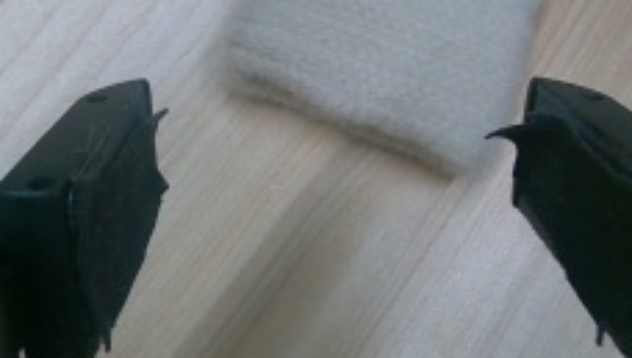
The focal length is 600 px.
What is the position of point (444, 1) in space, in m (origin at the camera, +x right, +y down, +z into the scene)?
(0.035, -0.048, 0.160)

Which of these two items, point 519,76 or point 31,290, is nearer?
point 31,290

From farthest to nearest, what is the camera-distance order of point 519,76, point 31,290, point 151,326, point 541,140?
1. point 519,76
2. point 151,326
3. point 541,140
4. point 31,290

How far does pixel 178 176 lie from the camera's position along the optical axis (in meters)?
0.156

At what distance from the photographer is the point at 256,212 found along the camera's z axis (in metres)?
0.156

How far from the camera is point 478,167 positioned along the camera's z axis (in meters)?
0.167

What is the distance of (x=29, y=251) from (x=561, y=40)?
0.530 ft

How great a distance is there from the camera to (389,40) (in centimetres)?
15.4

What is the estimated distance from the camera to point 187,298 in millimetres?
149

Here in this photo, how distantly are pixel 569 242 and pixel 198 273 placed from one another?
91 millimetres

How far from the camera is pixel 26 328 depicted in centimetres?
7.7

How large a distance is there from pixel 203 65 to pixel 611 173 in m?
0.113

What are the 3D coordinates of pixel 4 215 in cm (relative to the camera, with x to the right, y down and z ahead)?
(-3.7, 0.4, 7.1)

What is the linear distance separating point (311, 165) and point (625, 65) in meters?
0.102

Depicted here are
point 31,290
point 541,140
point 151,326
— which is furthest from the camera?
point 151,326

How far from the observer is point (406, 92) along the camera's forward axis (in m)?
0.152

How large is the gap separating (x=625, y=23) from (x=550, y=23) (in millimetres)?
25

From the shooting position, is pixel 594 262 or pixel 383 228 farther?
pixel 383 228

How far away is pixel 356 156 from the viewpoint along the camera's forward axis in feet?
0.537

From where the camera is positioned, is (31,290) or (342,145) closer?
(31,290)

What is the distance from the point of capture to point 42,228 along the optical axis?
7.1cm

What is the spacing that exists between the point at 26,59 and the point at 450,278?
127mm

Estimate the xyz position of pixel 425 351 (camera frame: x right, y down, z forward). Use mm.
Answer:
(27, 43, 155)
